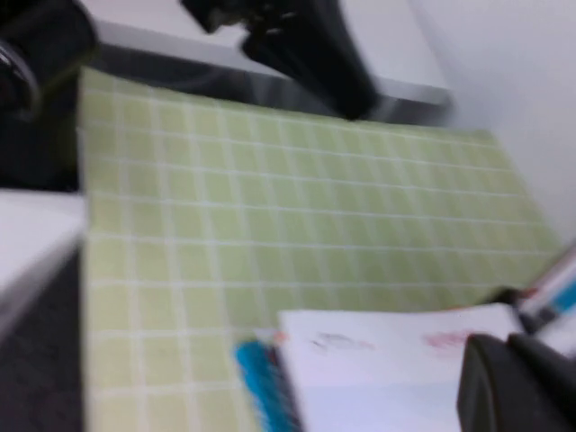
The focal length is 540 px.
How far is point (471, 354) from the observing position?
4.28 inches

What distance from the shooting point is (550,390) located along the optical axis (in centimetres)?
9.1

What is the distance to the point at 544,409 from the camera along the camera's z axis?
3.32 inches

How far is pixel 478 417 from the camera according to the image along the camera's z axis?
0.102m

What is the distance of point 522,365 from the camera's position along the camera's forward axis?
98 mm

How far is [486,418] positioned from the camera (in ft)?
0.314

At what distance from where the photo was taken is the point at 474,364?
0.348 feet

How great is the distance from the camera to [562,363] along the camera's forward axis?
0.098m

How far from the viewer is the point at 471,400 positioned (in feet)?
0.356
